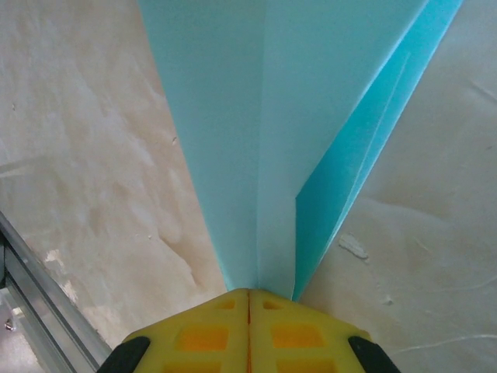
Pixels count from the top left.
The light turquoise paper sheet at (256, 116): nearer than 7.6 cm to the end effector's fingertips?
Yes.
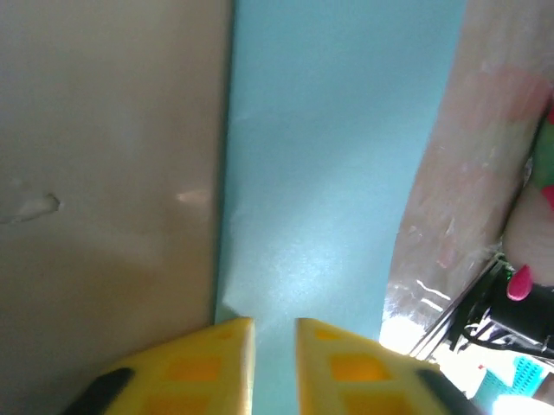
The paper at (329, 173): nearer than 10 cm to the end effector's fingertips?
Yes.
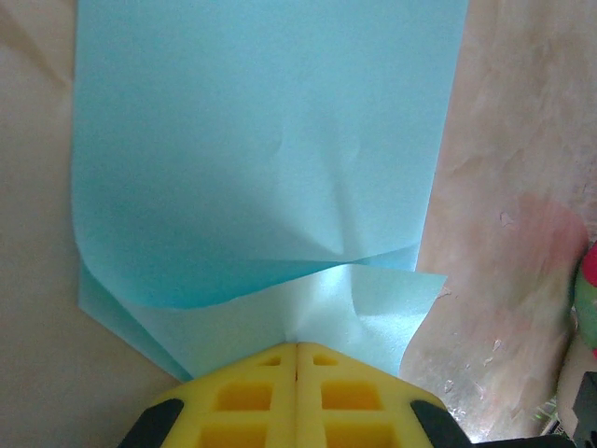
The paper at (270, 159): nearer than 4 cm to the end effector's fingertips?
No.
